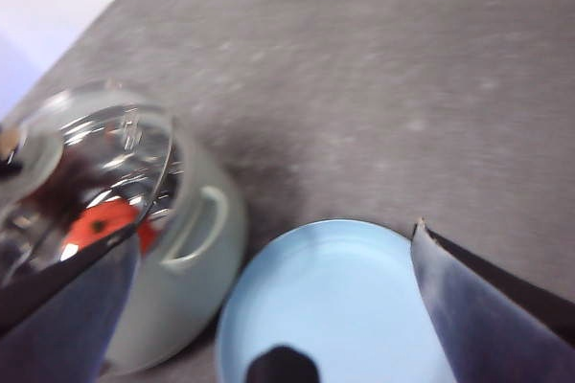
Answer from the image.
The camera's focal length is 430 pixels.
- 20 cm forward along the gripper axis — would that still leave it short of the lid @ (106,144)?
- Yes.
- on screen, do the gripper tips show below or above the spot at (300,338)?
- Above.
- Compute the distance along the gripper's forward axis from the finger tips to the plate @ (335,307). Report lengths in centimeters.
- 18.8 cm.
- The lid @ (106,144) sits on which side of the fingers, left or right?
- Left.
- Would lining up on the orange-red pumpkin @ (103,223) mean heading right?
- No.
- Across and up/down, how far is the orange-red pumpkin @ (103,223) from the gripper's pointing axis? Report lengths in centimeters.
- 15.9 cm to the left; 13.5 cm down.
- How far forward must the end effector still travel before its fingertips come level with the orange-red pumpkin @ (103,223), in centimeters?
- 23.6 cm.
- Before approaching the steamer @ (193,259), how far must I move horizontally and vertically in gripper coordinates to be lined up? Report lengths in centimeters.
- 6.1 cm to the left; 11.7 cm down.
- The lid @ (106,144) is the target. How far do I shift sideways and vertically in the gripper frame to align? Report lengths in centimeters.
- 17.5 cm to the left; 8.3 cm down.
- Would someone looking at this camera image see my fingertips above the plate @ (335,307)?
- Yes.
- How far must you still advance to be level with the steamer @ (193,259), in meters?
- 0.154 m.
